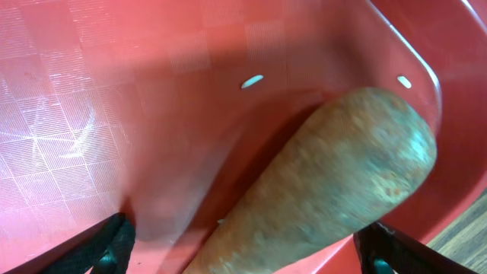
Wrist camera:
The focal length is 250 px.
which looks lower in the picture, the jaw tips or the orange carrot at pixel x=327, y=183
the jaw tips
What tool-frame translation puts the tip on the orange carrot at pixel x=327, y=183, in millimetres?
25 to the right, then 29 up, then 12 back
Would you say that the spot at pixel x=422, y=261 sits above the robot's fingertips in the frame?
no
